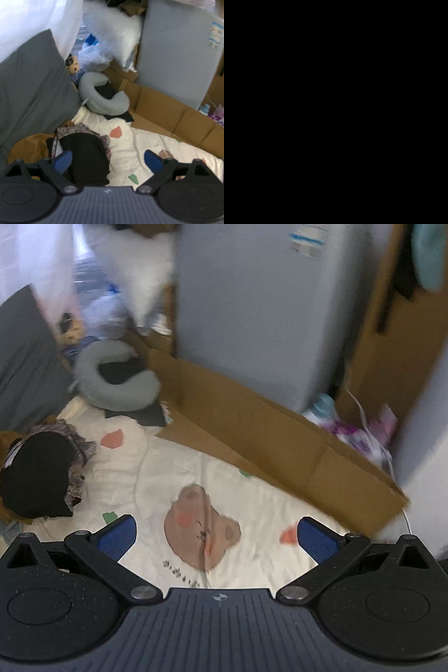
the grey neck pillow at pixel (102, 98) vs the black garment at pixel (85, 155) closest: black garment
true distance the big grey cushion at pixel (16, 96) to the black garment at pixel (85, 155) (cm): 34.9
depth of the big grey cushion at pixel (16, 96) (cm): 36.5
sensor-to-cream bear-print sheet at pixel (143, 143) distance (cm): 67.3
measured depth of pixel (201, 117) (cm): 61.4
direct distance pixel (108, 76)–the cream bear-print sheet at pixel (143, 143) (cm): 48.0
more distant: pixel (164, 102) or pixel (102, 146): pixel (164, 102)
